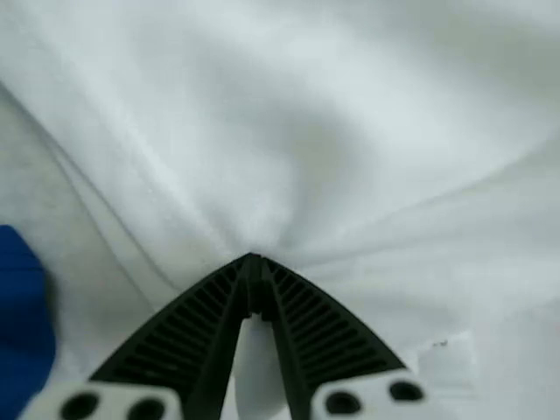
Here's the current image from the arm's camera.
What's the depth to the spot at pixel (149, 353) in m? -> 0.094m.
Could you check if the white shirt at (289, 132) is closer to the camera than 0.2m? -> Yes.
Estimate the distance between the camera and the spot at pixel (93, 192). I need it in m. -> 0.113m.
The spot at pixel (222, 158) — depth in m? -> 0.128m.
